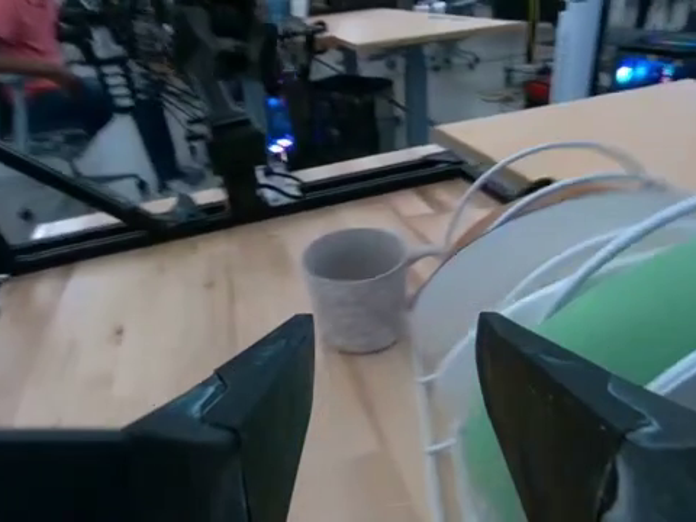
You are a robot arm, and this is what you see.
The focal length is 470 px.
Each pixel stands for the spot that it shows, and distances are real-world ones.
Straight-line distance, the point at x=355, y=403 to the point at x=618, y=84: 10.0 ft.
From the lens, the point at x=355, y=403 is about 1.4 ft away.
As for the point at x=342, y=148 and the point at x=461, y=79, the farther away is the point at x=461, y=79.
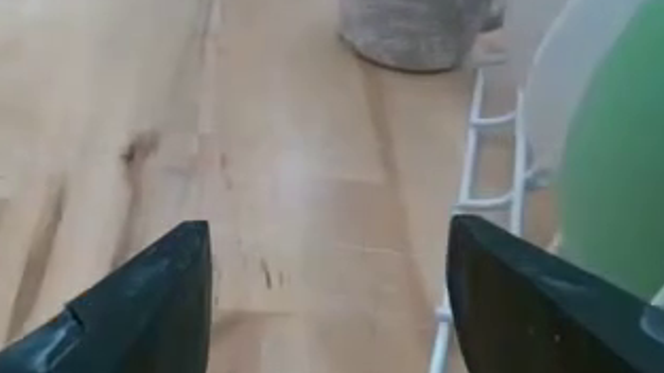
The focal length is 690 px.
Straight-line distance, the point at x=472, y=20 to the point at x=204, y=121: 0.6 ft.
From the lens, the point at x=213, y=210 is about 1.0 ft away.
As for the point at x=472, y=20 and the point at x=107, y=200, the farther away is the point at x=472, y=20.
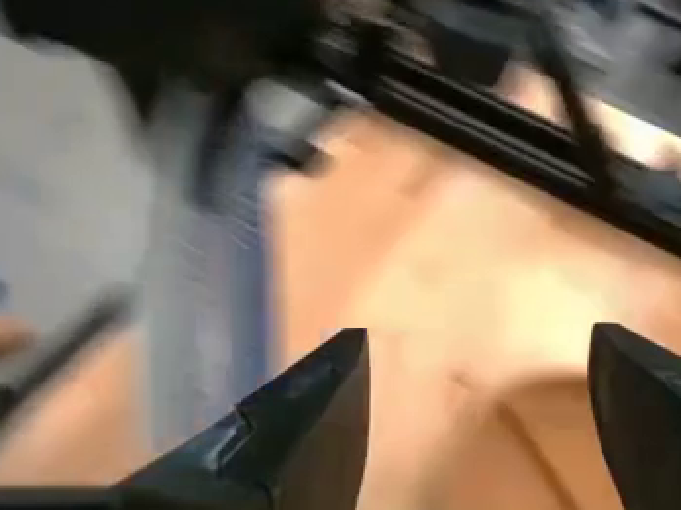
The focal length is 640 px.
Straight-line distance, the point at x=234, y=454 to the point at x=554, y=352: 1.2 ft.
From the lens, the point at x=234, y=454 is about 0.2 ft away.
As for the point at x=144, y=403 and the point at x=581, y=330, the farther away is the point at x=581, y=330.
